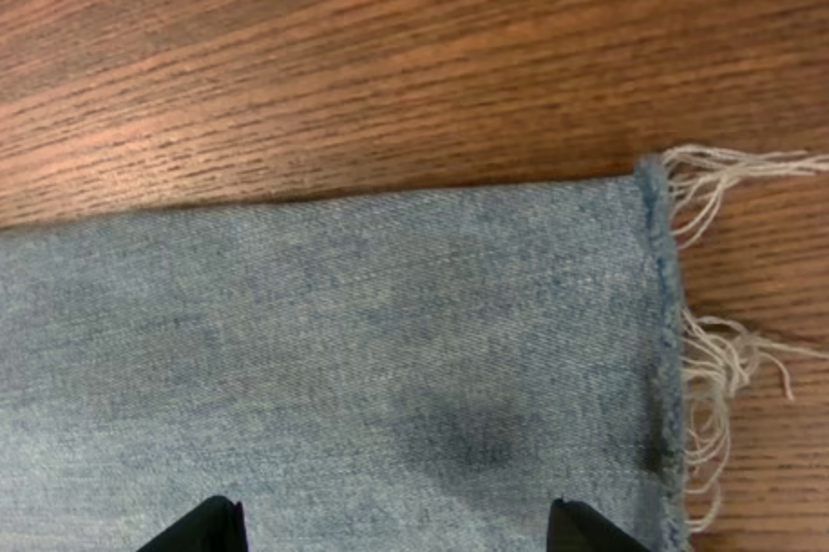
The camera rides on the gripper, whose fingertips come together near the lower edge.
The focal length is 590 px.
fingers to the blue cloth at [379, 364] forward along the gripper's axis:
4 cm
